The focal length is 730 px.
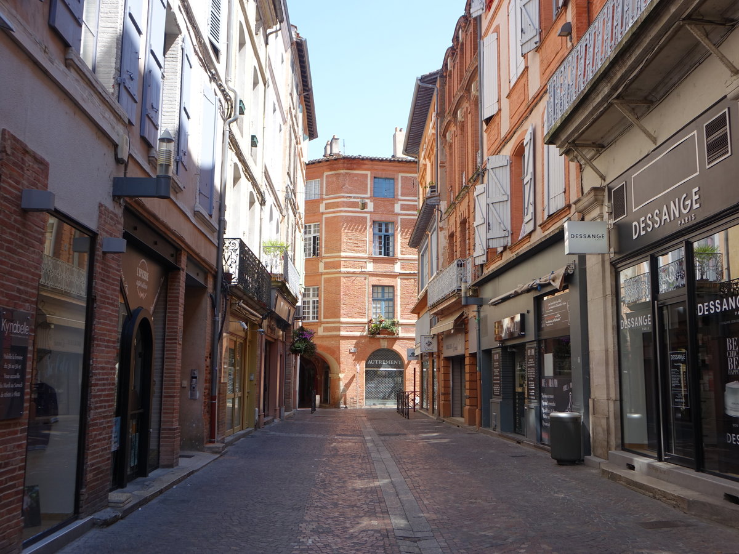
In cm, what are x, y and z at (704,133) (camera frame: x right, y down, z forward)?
(375, -161, 821)

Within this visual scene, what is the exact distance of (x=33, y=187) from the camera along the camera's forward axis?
545 cm

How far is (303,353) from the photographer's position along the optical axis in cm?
3219

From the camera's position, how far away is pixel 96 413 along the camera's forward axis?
7.09 meters

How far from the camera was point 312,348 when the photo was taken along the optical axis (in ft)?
107

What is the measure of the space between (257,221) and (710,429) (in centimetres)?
1327

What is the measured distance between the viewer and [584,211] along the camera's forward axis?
38.7 ft

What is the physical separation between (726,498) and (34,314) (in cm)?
660

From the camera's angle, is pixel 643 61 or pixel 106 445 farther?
pixel 643 61

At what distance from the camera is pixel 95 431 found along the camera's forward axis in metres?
7.01

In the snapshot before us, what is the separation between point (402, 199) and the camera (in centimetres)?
4275

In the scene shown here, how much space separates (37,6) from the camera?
5594 mm

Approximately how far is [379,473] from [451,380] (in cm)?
1580

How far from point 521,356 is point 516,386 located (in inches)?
32.0

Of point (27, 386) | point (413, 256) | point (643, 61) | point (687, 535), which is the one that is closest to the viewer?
point (27, 386)

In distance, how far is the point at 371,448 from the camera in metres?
14.7

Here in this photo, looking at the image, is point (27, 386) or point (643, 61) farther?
point (643, 61)

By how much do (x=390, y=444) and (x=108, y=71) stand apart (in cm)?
1059

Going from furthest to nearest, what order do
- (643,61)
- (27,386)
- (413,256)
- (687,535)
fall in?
(413,256) → (643,61) → (687,535) → (27,386)

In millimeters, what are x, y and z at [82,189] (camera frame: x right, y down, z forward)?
(-2570, -781, 6566)

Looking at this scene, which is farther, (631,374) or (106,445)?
(631,374)

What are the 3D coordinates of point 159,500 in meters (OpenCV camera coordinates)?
(-2.32, 2.47, 8.09)

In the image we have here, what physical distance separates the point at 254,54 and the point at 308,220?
2468 cm
